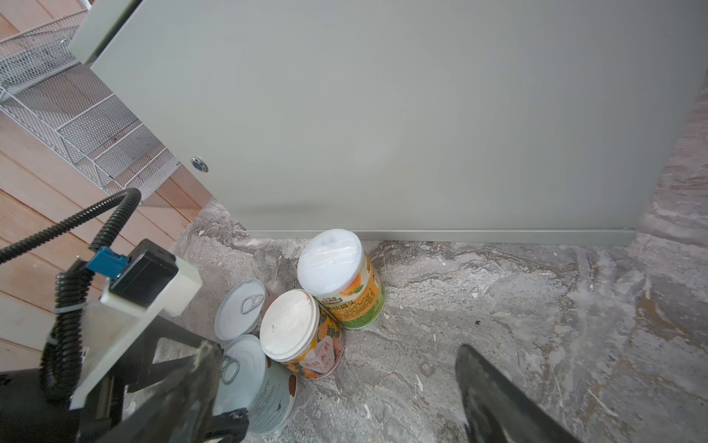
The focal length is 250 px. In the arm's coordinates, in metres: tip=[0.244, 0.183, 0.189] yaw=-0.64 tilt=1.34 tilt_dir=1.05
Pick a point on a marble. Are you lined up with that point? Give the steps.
Marble: pixel (586, 320)
Where the gripper would land if lowered vertically: (432, 440)
Offset right in the picture ≈ 0.145 m
Offset up in the picture ≈ 0.062 m
Picture right, in the arm's axes = (cos(yaw), sin(yaw)) = (cos(-0.64), sin(-0.64)) = (0.802, -0.597)
Picture up, in the arm's axes = (-sin(yaw), cos(yaw)) = (0.597, 0.802)
Move = offset right · picture right + offset up · picture up = 0.145 · (0.802, -0.597) + 0.062 · (0.597, 0.802) = (0.153, -0.037) m
Goal = tip + move = (0.244, 0.183) + (0.153, -0.037) = (0.397, 0.146) m
Length of the move = √(0.153² + (-0.037)²) = 0.157 m
Lined up (within 0.02 m)? 0.157 ≥ 0.02, so no
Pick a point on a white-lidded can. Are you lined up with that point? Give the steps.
White-lidded can: pixel (256, 383)
Where the gripper would land if lowered vertically: (432, 440)
Offset right in the picture ≈ -0.138 m
Offset up in the picture ≈ 0.039 m
Picture right, in the arm's axes = (cos(yaw), sin(yaw)) = (cos(-0.64), sin(-0.64)) = (0.802, -0.597)
Picture up, in the arm's axes = (-sin(yaw), cos(yaw)) = (0.597, 0.802)
Move = offset right · picture right + offset up · picture up = -0.138 · (0.802, -0.597) + 0.039 · (0.597, 0.802) = (-0.087, 0.114) m
Goal = tip + move = (0.244, 0.183) + (-0.087, 0.114) = (0.157, 0.297) m
Length of the move = √((-0.087)² + 0.114²) = 0.143 m
Lined up (within 0.02 m)? 0.143 ≥ 0.02, so no
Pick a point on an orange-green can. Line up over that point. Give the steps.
Orange-green can: pixel (337, 277)
Where the gripper would land if lowered vertically: (432, 440)
Offset right in the picture ≈ -0.041 m
Offset up in the picture ≈ 0.103 m
Picture right, in the arm's axes = (cos(yaw), sin(yaw)) = (cos(-0.64), sin(-0.64)) = (0.802, -0.597)
Picture up, in the arm's axes = (-sin(yaw), cos(yaw)) = (0.597, 0.802)
Move = offset right · picture right + offset up · picture up = -0.041 · (0.802, -0.597) + 0.103 · (0.597, 0.802) = (0.029, 0.107) m
Goal = tip + move = (0.244, 0.183) + (0.029, 0.107) = (0.273, 0.290) m
Length of the move = √(0.029² + 0.107²) = 0.111 m
Lined up to begin with (within 0.02 m)? 0.111 ≥ 0.02, so no
